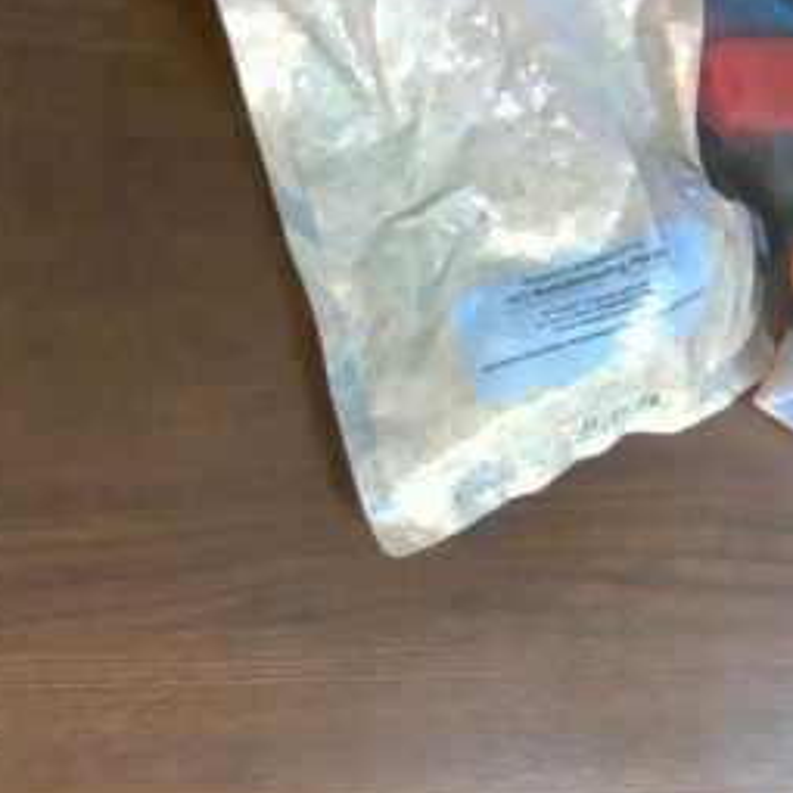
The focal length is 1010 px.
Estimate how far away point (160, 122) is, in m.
0.30
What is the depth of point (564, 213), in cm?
28.3
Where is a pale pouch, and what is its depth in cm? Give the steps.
Pixel: (520, 250)
Edge pixels: (302, 273), (693, 161)
Apparent span = sqrt((693 - 302)^2 + (273 - 161)^2) = 407 px
Actual span ≈ 12.3 cm
Distance = focal length * actual span / apparent span = 1010 * 12.3 / 407 = 30.5 cm
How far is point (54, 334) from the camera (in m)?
0.30
